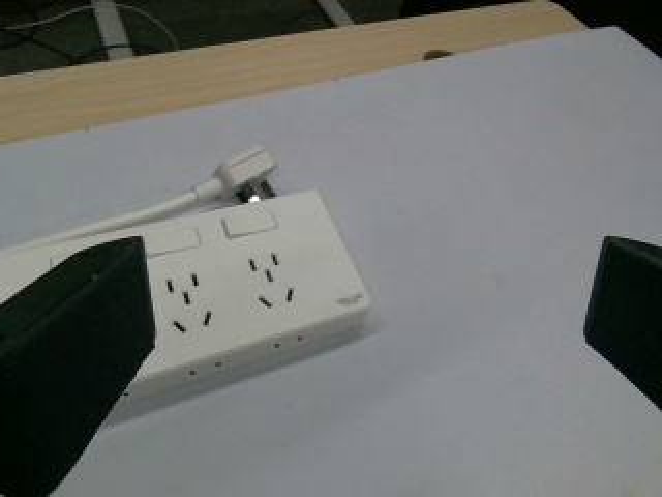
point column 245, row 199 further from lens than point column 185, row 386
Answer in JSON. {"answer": true}
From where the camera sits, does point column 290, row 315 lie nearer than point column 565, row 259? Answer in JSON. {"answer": true}
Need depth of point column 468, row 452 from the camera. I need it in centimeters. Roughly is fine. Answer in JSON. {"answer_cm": 23}
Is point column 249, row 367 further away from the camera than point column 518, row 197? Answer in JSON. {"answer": false}
